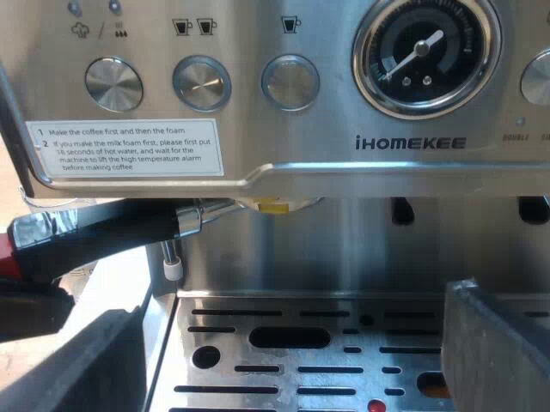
The slotted drip tray at <284, 311> — depth (cm)? A rough figure will do.
Answer:
~39 centimeters
i need the depth for the white instruction label at <129, 148>
(in cm) A rough figure will do.
Answer:
~20 centimeters
I'm curious how long the white instruction label at <129, 148> is. (in cm) A rough figure will do.
Answer:
~7 centimeters
